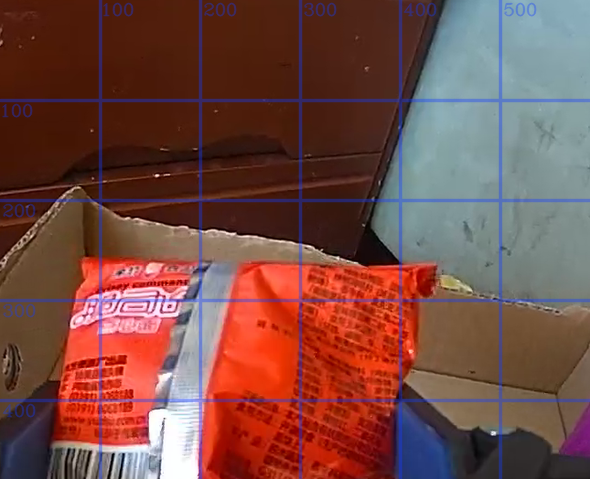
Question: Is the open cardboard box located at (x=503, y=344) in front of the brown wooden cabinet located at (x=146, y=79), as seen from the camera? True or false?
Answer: True.

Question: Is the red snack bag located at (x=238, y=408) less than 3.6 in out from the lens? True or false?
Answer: False.

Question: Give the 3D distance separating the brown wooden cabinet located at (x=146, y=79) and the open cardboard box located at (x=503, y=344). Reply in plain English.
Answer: Roughly 12.0 in.

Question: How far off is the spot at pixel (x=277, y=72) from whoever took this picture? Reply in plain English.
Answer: Depth: 20.8 in.

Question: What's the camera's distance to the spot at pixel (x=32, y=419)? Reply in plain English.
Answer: I'd say 4.5 in.

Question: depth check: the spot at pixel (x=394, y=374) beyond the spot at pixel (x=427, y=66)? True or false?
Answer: False.

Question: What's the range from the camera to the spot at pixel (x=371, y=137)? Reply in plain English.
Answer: Depth: 24.9 in.

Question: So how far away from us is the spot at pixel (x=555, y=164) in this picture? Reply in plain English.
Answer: Maybe 19.9 in.

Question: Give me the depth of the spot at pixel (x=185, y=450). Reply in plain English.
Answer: Maybe 4.5 in.

